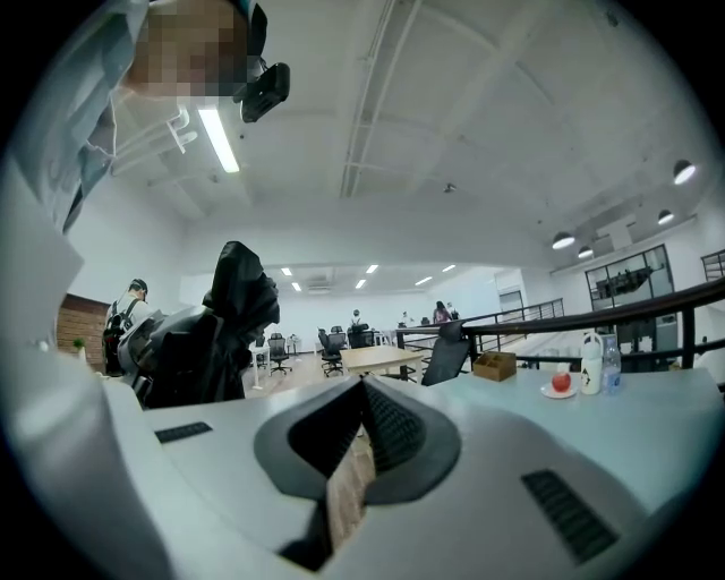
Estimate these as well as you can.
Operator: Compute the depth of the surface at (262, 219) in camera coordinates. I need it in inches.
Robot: 100.5 in.
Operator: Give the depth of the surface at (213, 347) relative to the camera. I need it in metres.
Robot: 0.128 m.
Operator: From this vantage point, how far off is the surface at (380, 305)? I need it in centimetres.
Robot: 531.6 cm.
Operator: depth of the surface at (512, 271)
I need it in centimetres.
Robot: 419.4 cm.
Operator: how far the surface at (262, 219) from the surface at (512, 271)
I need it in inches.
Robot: 254.2 in.
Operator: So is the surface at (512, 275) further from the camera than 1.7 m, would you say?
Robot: Yep.
